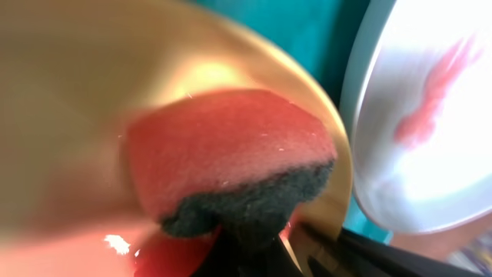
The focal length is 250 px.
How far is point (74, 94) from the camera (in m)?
0.069
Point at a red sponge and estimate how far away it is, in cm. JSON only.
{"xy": [230, 150], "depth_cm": 7.7}
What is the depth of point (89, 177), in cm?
8.2
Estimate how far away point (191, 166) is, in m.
0.077
